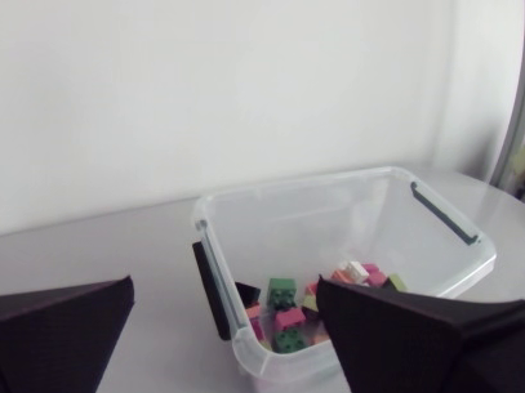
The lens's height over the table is 333mm.
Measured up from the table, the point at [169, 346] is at 0mm.
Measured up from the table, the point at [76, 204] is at 33mm.
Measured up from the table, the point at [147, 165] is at 88mm.
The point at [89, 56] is 317mm above the table.
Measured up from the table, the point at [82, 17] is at 389mm.
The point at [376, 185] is 160mm above the table.
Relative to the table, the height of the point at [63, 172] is 111mm.
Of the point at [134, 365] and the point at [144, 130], the point at [134, 365] is lower.
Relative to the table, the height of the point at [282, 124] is 139mm.
